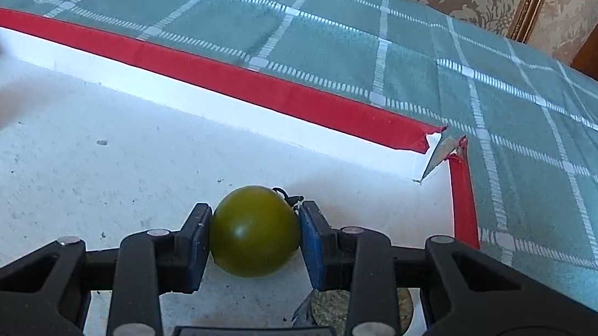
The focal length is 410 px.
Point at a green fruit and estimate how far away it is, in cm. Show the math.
Location: (253, 226)
Endpoints: (255, 185), (255, 276)
Span in the image = 276 - 185 = 91 px
True span ~ 3.1 cm
Depth = focal length * true span / span in the image = 410 * 3.1 / 91 = 14.0 cm
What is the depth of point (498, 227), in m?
0.199
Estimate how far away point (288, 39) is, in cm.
33.7
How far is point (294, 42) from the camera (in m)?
0.334
